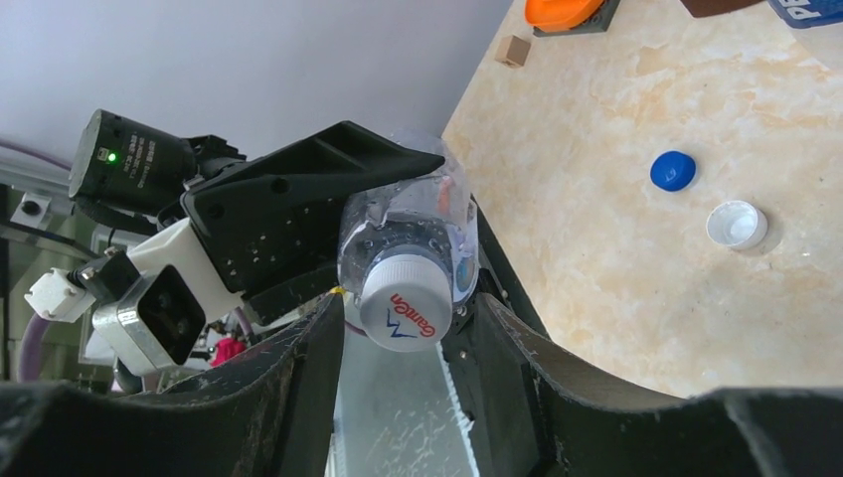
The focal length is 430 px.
### If you moved straight from the lens to each object at the same pace, which trip, to the blue cap located at (671, 171) or the white cap located at (405, 297), would be slower?
the blue cap

### If columns are counted from the image's left edge, is the bottle located at (408, 265)'s column number minus the blue cap located at (671, 171)'s positive or negative?
negative

### Suppose you list the objects from nearest to farthest relative to the camera. Is the white cap located at (405, 297) listed later than the blue cap located at (671, 171)?
no

### To carry something from the bottle located at (408, 265) over to the blue cap located at (671, 171), which direction in the camera image does the arm travel, right or left?
right

